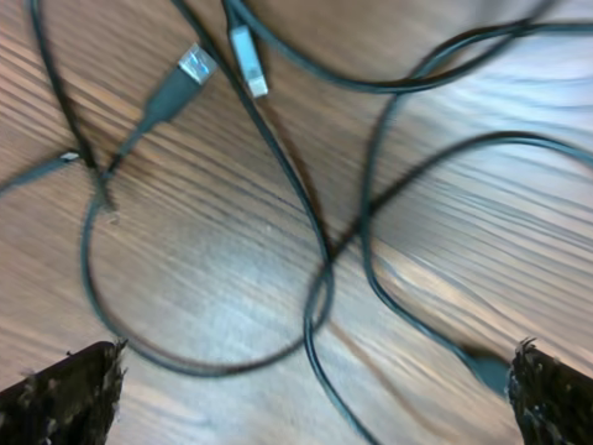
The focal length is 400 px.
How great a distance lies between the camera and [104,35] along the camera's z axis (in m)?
0.187

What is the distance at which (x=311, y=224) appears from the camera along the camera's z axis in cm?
19.7

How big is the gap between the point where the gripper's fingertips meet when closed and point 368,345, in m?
0.132

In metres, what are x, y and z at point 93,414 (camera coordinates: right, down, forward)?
(-0.044, 0.042, 0.089)

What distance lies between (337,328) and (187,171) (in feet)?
0.374

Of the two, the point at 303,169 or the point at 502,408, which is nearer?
the point at 303,169

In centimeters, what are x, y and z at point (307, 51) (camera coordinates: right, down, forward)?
(0.5, -7.4, 17.3)

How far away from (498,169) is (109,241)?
20.2 cm

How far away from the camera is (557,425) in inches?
3.04

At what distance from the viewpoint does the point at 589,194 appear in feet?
0.559

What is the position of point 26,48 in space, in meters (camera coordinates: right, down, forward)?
(-0.127, -0.082, 0.196)

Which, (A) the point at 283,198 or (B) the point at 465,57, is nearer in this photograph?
(B) the point at 465,57

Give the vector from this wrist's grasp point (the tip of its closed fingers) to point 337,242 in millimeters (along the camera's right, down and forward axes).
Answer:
(16, -24, 105)

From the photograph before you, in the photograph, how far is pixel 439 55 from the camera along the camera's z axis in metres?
0.163

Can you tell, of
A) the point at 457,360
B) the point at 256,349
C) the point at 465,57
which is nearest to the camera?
the point at 465,57

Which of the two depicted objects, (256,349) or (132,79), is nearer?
(132,79)

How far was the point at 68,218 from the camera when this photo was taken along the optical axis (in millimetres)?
225

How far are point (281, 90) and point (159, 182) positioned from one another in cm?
7.8

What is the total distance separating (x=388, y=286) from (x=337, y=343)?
45mm

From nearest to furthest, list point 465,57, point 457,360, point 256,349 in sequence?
point 465,57 < point 457,360 < point 256,349

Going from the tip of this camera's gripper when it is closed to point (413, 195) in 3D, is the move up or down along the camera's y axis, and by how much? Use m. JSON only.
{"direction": "up", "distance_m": 0.046}

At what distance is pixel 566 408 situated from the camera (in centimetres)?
7.3

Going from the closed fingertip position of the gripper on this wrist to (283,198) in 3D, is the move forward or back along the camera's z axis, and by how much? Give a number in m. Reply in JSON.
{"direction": "forward", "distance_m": 0.103}

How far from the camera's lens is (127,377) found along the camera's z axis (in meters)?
0.259

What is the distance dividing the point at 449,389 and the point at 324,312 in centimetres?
8.4

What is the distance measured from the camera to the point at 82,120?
0.203m
